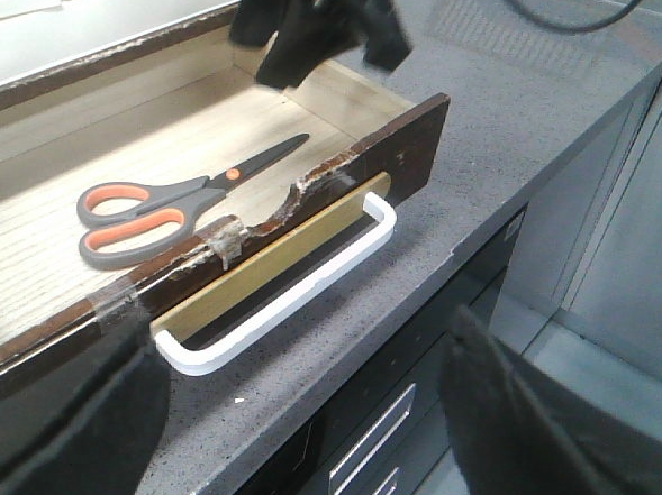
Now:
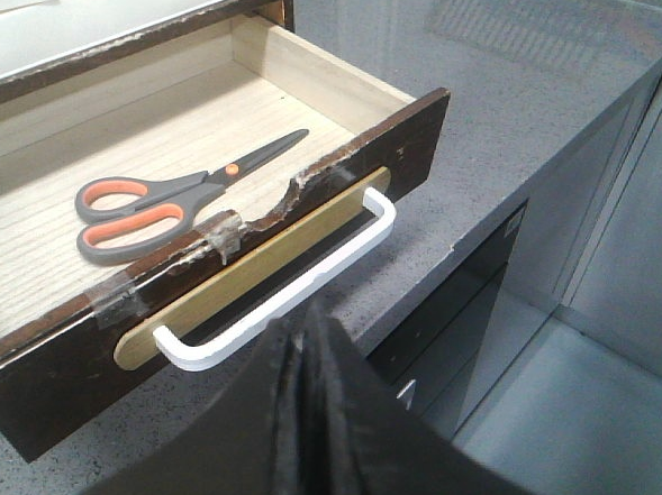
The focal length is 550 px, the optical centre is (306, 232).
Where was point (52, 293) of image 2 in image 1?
[53, 298]
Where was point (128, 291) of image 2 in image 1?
[130, 296]
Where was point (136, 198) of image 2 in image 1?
[137, 202]
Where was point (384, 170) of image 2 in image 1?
[385, 175]
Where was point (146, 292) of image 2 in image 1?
[148, 297]
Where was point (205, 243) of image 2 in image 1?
[206, 248]
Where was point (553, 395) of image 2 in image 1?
hidden
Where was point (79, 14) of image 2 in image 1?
[81, 20]
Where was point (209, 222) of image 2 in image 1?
[210, 227]
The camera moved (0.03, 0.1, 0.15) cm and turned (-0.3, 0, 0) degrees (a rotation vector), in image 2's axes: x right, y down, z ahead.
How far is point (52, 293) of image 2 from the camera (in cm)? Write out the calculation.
Same point in image 1: (53, 298)
Lens distortion: small
Without the rotation = (53, 298) rotated by (0.3, 0, 0) degrees = (53, 295)
Shift in y = 295 - 293 = 2 px, too small to triangulate
Depth: about 33.3 cm
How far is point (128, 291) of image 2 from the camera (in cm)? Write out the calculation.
Same point in image 1: (130, 296)
Lens distortion: small
Without the rotation = (130, 296) rotated by (0.3, 0, 0) degrees = (130, 293)
Shift in x = 130 - 128 = 2 px, too small to triangulate
Depth: about 24.5 cm
